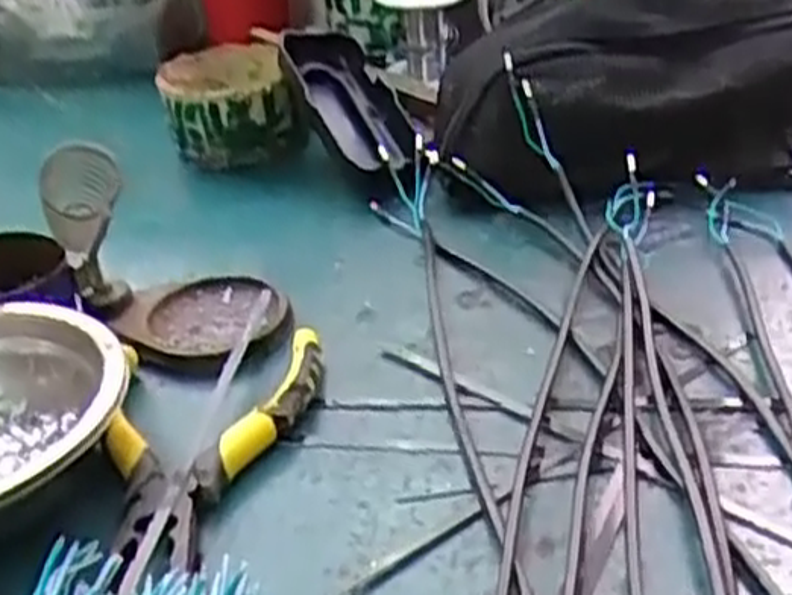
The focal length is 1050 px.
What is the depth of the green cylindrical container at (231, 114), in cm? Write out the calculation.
Endpoints: (170, 128), (297, 91)
True size ≈ 7.9 cm
Size in the image = √((297 − 170)² + (128 − 91)²) = 132 px
Depth = focal length × true size / size in the image = 1050 × 7.9 / 132 = 62.8 cm
